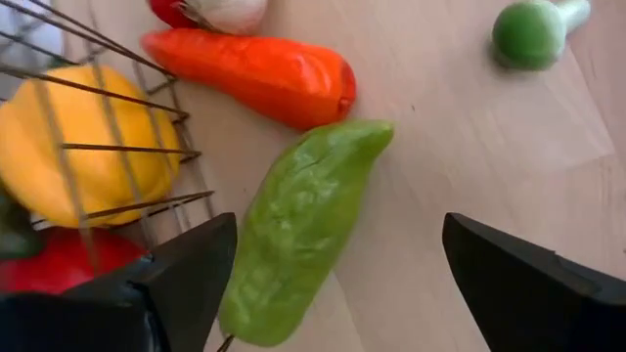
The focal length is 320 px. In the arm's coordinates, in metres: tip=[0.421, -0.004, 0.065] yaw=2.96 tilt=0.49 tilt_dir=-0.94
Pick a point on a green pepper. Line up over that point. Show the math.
Green pepper: at (304, 225)
Where the gripper would land: (362, 215)
Gap right in the picture ≈ -0.021 m
Gap up in the picture ≈ -0.003 m
Picture right, in the arm's axes = (cos(yaw), sin(yaw)) = (cos(2.96), sin(2.96)) = (-0.984, 0.181)
Picture up, in the arm's axes = (-sin(yaw), cos(yaw)) = (-0.181, -0.984)
Move = gap right × picture right + gap up × picture up = -0.021 × (-0.984, 0.181) + (-0.003) × (-0.181, -0.984) = (0.021, -0.001) m
New position = tip + move = (0.421, -0.004) + (0.021, -0.001) = (0.442, -0.005) m
Length of the move = √(0.021² + (-0.001)²) = 0.021 m
Lined up before moving (within 0.02 m)? 0.021 ≥ 0.02, so no
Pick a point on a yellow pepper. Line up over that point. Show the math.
Yellow pepper: at (86, 125)
Where the gripper would land: (362, 215)
Gap right in the picture ≈ -0.124 m
Gap up in the picture ≈ 0.041 m
Picture right, in the arm's axes = (cos(yaw), sin(yaw)) = (cos(2.96), sin(2.96)) = (-0.984, 0.181)
Picture up, in the arm's axes = (-sin(yaw), cos(yaw)) = (-0.181, -0.984)
Move = gap right × picture right + gap up × picture up = -0.124 × (-0.984, 0.181) + 0.041 × (-0.181, -0.984) = (0.115, -0.063) m
New position = tip + move = (0.421, -0.004) + (0.115, -0.063) = (0.536, -0.067) m
Length of the move = √(0.115² + (-0.063)²) = 0.131 m
Lined up before moving (within 0.02 m)? 0.131 ≥ 0.02, so no
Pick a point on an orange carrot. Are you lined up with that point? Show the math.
Orange carrot: at (253, 72)
Where the gripper would land: (362, 215)
Gap right in the picture ≈ -0.052 m
Gap up in the picture ≈ 0.067 m
Picture right, in the arm's axes = (cos(yaw), sin(yaw)) = (cos(2.96), sin(2.96)) = (-0.984, 0.181)
Picture up, in the arm's axes = (-sin(yaw), cos(yaw)) = (-0.181, -0.984)
Move = gap right × picture right + gap up × picture up = -0.052 × (-0.984, 0.181) + 0.067 × (-0.181, -0.984) = (0.039, -0.075) m
New position = tip + move = (0.421, -0.004) + (0.039, -0.075) = (0.460, -0.079) m
Length of the move = √(0.039² + (-0.075)²) = 0.085 m
Lined up (within 0.02 m)? 0.085 ≥ 0.02, so no
